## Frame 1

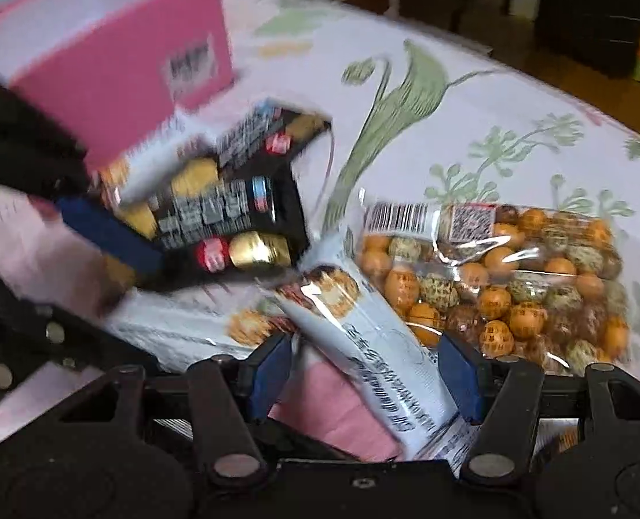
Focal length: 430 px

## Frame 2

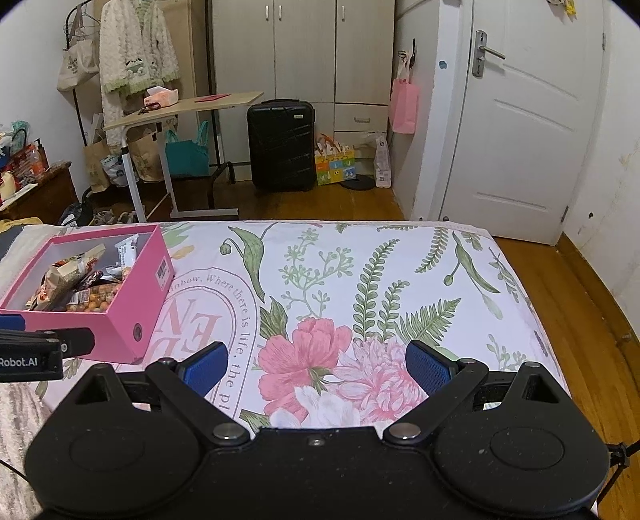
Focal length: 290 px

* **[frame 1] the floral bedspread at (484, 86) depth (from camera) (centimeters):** 33.2
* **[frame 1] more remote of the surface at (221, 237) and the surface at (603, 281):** surface at (221, 237)
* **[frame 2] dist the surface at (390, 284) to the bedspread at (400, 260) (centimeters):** 7.2
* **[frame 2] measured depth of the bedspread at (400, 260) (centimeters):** 53.0
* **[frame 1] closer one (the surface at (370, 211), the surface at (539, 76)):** surface at (370, 211)
